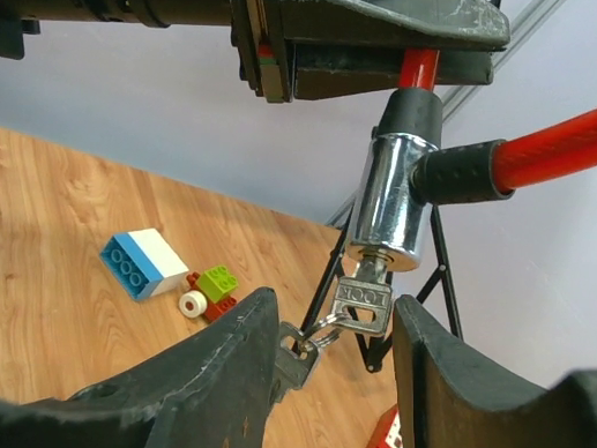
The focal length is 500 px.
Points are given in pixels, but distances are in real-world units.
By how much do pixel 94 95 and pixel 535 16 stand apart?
707 millimetres

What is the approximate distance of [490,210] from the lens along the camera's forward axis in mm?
821

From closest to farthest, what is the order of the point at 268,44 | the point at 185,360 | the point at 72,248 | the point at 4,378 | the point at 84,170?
the point at 185,360 → the point at 268,44 → the point at 4,378 → the point at 72,248 → the point at 84,170

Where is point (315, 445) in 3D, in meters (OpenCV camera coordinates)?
(0.019, 0.234, 0.518)

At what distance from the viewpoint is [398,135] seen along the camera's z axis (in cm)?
15.6

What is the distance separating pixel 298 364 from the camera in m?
0.15

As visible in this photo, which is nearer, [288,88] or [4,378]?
[288,88]

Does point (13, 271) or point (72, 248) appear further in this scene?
point (72, 248)

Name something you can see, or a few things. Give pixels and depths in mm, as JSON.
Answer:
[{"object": "key", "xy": [365, 301], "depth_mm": 143}, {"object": "silver lock cylinder", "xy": [388, 203], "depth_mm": 147}]

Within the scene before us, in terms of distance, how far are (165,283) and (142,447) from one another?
48.2 cm

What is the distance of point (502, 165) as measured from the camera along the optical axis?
0.13 m

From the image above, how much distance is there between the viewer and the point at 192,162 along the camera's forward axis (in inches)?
30.92

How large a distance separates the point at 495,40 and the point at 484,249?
0.70 m

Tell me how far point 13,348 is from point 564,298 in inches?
27.23

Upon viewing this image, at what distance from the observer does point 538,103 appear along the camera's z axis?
0.80 meters

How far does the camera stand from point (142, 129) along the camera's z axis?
2.363 ft

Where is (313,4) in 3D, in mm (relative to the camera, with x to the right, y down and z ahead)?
(5, -71, 162)

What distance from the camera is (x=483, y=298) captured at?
0.80 m
